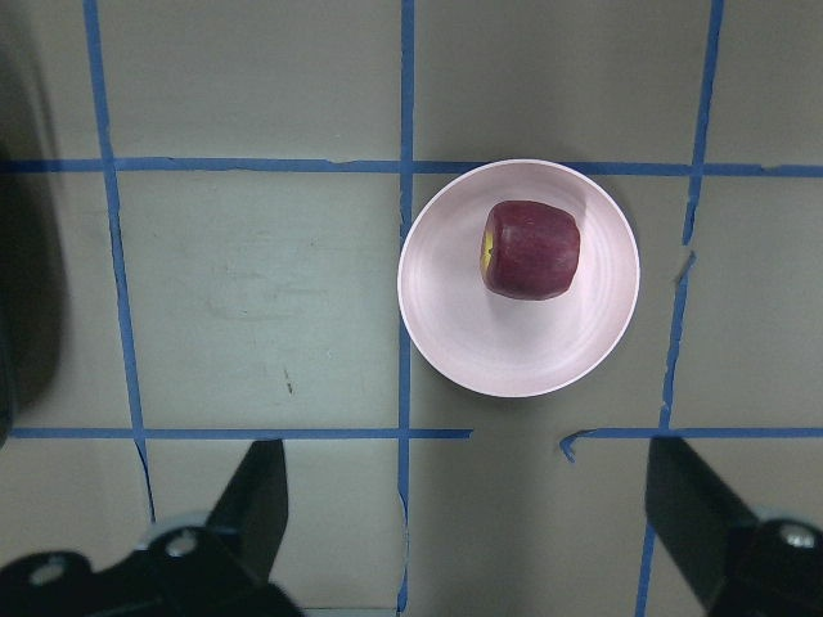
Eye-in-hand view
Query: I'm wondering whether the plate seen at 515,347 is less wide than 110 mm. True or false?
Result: False
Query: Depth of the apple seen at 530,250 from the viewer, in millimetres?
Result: Close to 430 mm.
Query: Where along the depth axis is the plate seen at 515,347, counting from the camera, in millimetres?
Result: It's about 527 mm away.
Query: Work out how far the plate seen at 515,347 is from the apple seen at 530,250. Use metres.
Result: About 0.124 m, straight-line.
